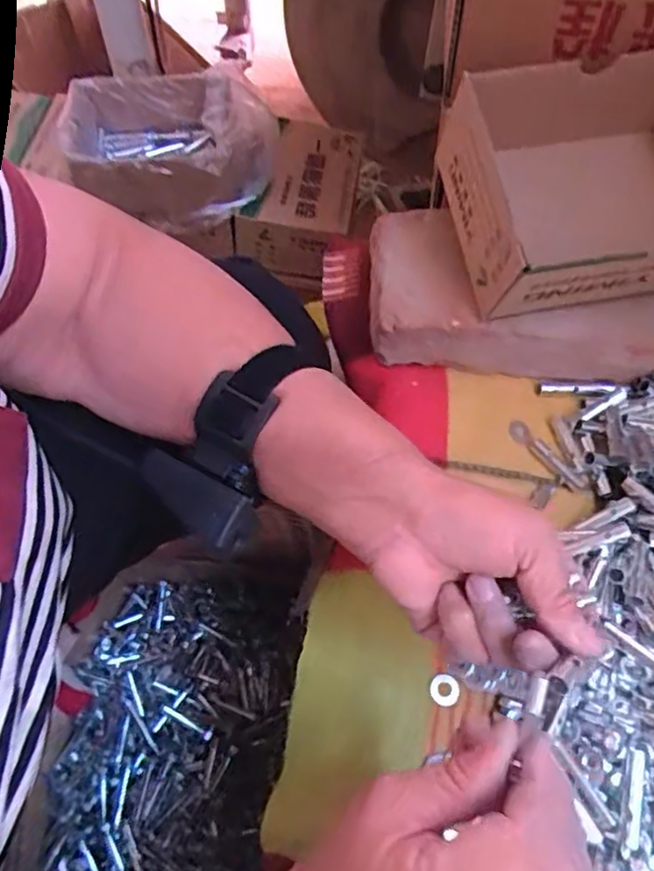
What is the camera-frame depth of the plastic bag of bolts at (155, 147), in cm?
68.6
